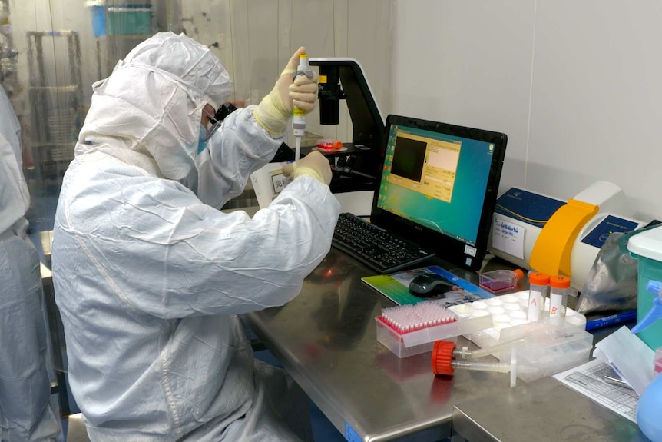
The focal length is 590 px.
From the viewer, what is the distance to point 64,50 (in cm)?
217

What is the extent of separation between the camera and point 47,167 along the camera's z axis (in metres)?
2.26

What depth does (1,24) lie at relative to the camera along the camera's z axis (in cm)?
208

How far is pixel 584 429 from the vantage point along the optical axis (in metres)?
0.85

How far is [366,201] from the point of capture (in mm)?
2070

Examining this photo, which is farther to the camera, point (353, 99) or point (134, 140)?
point (353, 99)

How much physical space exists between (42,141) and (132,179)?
140 cm

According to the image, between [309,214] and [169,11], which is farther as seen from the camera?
[169,11]

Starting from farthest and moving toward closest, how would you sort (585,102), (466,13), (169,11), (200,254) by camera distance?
(169,11) → (466,13) → (585,102) → (200,254)

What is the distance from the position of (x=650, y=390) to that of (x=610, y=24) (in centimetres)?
98

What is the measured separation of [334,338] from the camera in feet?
3.99

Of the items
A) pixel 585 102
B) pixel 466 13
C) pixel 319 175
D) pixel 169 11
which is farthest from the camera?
pixel 169 11

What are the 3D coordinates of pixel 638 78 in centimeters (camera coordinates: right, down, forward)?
(73, -34, 139)

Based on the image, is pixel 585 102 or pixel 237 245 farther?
pixel 585 102

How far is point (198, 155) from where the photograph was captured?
1.65 m

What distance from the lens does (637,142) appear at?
1417 millimetres

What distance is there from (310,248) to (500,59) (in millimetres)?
1036

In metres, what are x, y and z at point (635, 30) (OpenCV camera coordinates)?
(0.71, -0.45, 1.38)

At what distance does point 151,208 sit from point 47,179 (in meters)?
1.48

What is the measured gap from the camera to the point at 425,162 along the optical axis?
167 cm

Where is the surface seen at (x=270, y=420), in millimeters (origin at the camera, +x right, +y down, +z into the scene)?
(-131, 435, 1284)

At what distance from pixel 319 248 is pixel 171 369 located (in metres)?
0.37

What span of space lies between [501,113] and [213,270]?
3.77 ft
